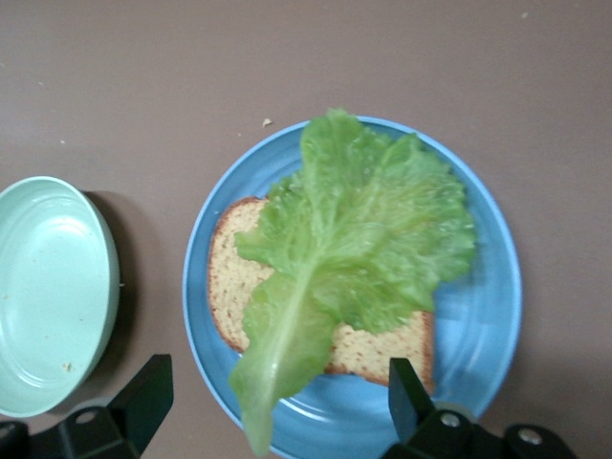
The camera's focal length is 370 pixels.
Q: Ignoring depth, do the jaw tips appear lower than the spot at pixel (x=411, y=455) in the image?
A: No.
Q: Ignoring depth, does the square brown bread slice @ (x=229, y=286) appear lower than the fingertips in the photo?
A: No.
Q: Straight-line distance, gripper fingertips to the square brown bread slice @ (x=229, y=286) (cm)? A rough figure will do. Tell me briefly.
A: Something like 8 cm.
